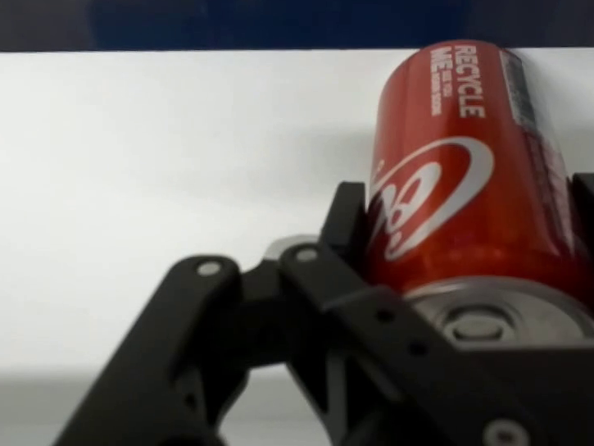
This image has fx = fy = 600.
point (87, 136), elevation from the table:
0 centimetres
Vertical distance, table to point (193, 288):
10 centimetres
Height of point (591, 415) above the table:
13 centimetres
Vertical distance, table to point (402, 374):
13 centimetres
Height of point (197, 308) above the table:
11 centimetres
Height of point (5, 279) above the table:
0 centimetres
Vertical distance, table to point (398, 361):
12 centimetres
